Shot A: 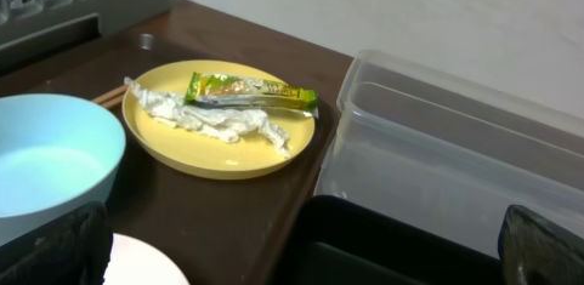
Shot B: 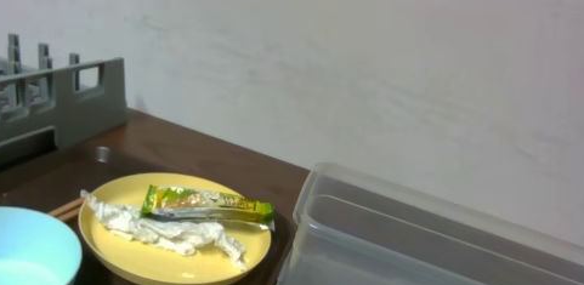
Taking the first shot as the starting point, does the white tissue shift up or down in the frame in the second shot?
Down.
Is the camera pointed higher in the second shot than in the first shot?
Yes.
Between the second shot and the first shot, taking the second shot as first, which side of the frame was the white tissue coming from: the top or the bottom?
The bottom.
